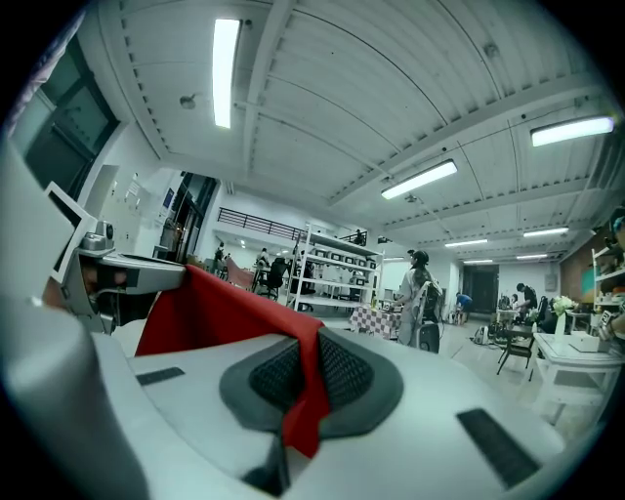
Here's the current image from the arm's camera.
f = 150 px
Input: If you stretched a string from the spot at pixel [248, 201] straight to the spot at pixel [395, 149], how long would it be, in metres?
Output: 5.875 m
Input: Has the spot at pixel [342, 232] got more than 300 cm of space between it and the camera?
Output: yep
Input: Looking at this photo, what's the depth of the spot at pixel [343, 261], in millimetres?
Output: 3030 mm
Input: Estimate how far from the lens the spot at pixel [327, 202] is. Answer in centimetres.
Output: 339.0 cm
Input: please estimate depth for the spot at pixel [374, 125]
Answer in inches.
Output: 55.3 in
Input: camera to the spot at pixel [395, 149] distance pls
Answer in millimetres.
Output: 1681 mm
